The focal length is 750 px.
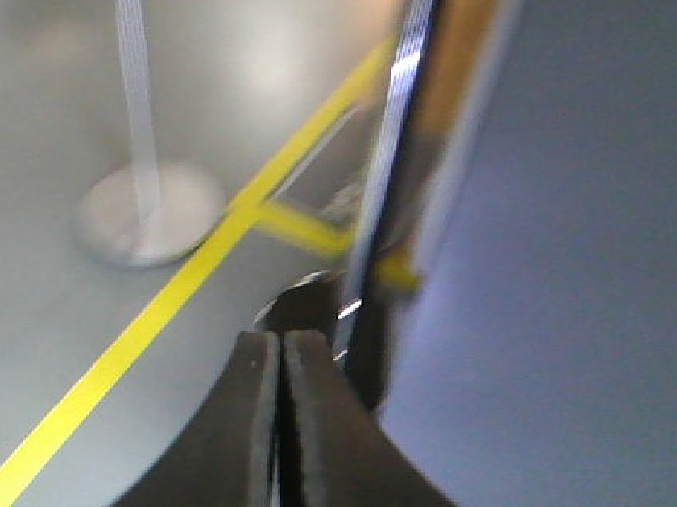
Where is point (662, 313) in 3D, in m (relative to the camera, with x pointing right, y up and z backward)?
(0.231, -0.042, -0.578)

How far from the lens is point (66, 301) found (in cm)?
132.4

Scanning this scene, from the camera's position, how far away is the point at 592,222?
1.801 ft

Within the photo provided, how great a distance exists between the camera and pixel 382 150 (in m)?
1.046

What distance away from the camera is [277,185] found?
1.668m

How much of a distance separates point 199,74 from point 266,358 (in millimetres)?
1978

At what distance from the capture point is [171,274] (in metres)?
1.390

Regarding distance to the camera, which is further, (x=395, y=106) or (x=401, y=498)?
(x=395, y=106)

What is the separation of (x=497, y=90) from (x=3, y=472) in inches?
35.45

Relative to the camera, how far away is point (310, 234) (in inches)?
60.17

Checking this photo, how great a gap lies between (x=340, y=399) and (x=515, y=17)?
1.392 feet

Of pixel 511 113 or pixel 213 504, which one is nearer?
pixel 213 504

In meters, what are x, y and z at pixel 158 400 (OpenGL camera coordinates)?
(-0.280, -0.229, -1.199)

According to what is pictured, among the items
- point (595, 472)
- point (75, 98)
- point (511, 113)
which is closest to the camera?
point (511, 113)

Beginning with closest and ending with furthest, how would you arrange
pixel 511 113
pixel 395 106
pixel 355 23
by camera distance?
pixel 511 113 → pixel 395 106 → pixel 355 23

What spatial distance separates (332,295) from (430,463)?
58.5 cm

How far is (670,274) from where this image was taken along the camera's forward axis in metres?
0.554

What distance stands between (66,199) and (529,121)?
1.231 metres

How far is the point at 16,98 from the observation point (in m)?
1.768

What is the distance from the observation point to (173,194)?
157.7cm

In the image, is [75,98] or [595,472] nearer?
[595,472]

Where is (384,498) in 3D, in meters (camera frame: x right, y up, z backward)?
(0.004, -0.024, -0.077)

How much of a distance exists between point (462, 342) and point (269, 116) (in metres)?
1.317
